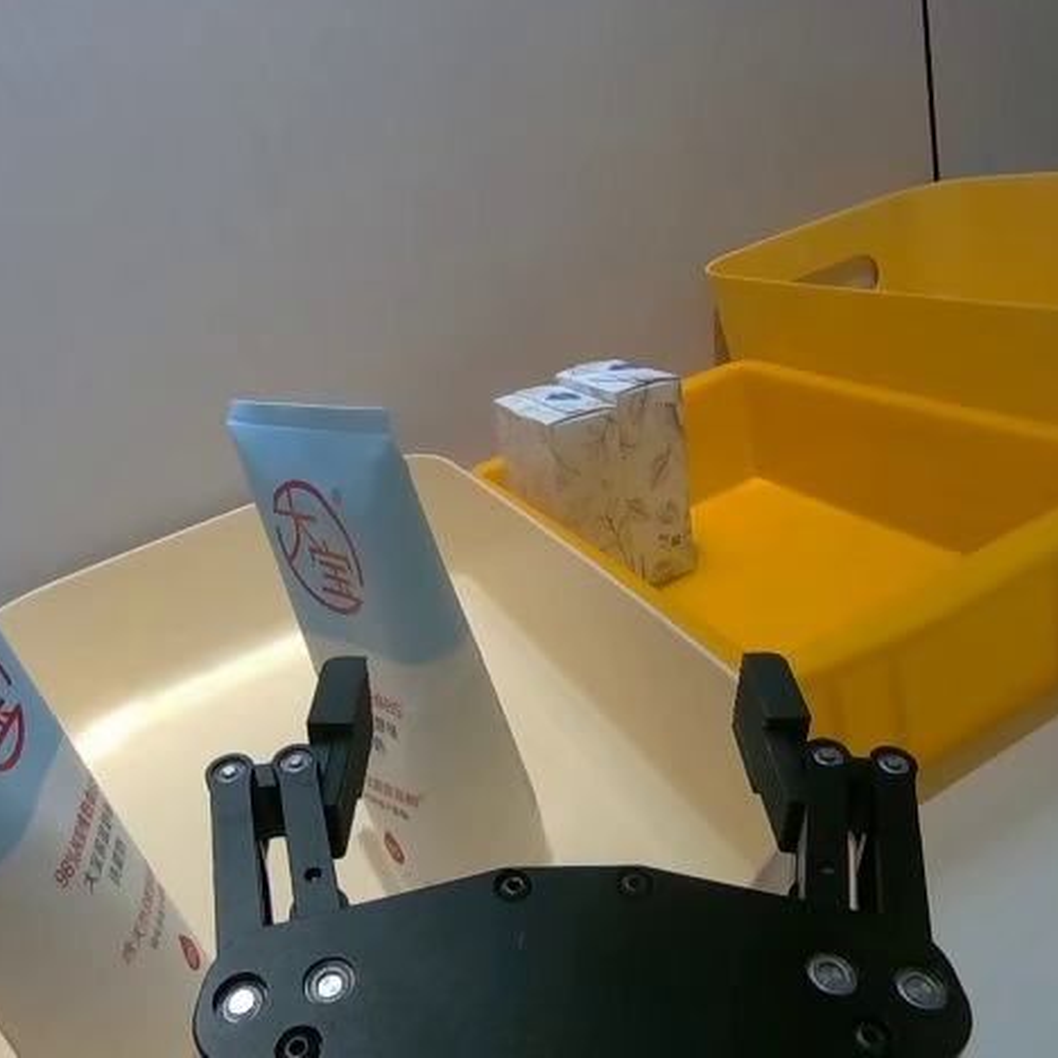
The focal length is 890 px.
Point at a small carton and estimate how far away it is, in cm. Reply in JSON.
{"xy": [654, 521], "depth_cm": 41.4}
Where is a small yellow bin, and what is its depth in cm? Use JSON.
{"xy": [925, 550], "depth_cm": 40.4}
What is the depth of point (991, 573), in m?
0.262
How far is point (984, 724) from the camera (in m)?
0.300
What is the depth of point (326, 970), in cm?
11.8
